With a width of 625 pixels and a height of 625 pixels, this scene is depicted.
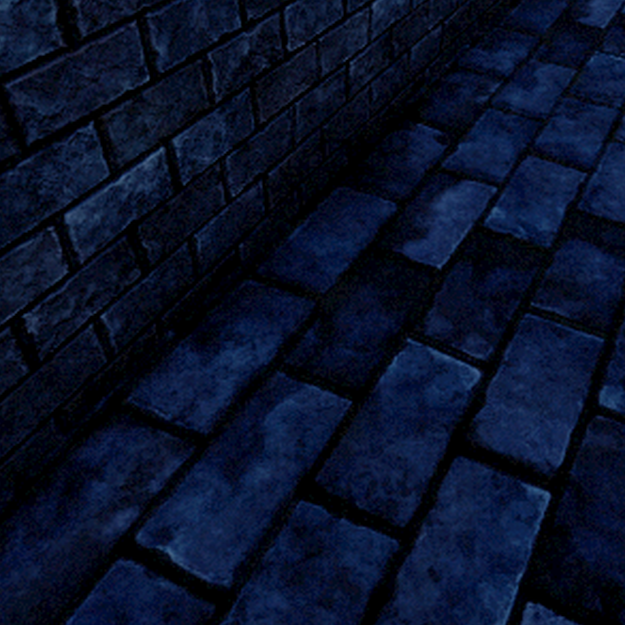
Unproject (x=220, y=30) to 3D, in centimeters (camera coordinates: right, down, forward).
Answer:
(-21, -69, 168)

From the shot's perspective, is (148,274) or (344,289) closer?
(148,274)

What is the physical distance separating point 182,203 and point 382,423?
29.6 inches

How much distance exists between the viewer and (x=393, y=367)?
1.83 meters

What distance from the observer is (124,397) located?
1.84 meters

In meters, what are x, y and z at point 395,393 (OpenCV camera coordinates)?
(0.22, 0.20, 1.77)

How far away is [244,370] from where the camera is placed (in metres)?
1.86

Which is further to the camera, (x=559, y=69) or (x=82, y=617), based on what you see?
(x=559, y=69)

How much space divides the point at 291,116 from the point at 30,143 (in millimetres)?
887

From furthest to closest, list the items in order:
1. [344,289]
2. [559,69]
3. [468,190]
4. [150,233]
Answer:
[559,69], [468,190], [344,289], [150,233]

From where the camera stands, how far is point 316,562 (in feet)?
4.89

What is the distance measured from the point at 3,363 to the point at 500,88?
2.26 metres

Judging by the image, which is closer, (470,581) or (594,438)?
(470,581)

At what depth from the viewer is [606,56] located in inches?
119

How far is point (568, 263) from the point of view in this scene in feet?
6.83

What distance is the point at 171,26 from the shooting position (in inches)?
60.7

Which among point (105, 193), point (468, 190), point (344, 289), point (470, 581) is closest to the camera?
point (470, 581)

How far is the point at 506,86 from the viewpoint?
2.86m

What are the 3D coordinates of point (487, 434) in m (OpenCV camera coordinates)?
(0.44, 0.30, 1.68)

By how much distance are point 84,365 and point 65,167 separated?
50 centimetres

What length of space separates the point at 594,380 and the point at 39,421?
1353 mm

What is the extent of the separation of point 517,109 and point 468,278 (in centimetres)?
109

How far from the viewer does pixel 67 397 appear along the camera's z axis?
68.3 inches
